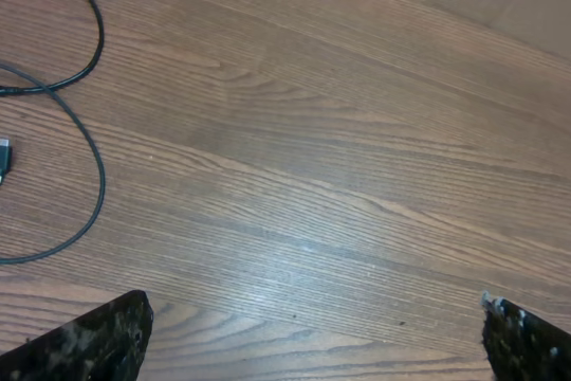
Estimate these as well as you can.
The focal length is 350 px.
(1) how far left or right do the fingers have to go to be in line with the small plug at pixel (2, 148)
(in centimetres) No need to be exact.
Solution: left by 30 cm
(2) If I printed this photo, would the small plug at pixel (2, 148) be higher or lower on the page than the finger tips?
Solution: higher
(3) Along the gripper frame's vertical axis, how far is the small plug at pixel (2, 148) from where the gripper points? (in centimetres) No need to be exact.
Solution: down by 3 cm
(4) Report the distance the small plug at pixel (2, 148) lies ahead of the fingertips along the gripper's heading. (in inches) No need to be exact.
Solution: approx. 9 in
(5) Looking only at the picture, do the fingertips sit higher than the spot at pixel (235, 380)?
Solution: yes
